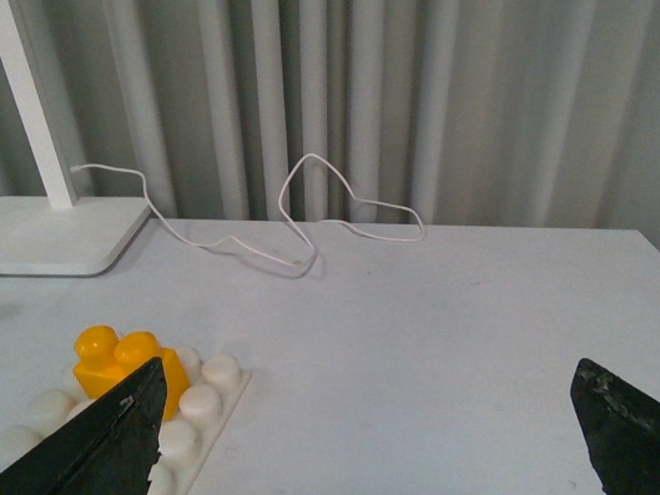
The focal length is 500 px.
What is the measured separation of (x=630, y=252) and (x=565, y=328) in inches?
6.98

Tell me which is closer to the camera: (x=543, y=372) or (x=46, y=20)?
(x=543, y=372)

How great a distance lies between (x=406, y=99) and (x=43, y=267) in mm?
422

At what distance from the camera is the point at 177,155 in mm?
619

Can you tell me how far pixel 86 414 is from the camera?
79mm

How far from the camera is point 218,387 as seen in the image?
0.337m

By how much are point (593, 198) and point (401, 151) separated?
0.252m

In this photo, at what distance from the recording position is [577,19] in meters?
0.490

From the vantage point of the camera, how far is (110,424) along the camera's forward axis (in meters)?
0.076

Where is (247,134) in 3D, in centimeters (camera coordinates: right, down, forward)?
(-9.9, -13.6, 59.6)

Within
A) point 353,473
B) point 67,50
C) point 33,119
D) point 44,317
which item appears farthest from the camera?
point 67,50

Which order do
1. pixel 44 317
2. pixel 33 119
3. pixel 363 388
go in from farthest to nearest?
pixel 33 119 > pixel 44 317 > pixel 363 388

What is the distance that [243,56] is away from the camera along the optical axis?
1.809ft

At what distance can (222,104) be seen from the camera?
0.563 m

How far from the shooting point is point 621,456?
0.280 ft

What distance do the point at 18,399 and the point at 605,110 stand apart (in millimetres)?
638

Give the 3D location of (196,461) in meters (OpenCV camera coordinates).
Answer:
(-0.080, 0.129, 0.292)

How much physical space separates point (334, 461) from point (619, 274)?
35.3 cm

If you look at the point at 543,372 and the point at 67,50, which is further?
the point at 67,50

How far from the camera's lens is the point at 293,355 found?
1.277 ft

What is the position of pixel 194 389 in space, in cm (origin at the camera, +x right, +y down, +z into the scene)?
(-9.1, 9.5, 32.6)

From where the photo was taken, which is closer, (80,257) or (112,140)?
(80,257)

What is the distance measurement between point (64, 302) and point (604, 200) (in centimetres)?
62.8
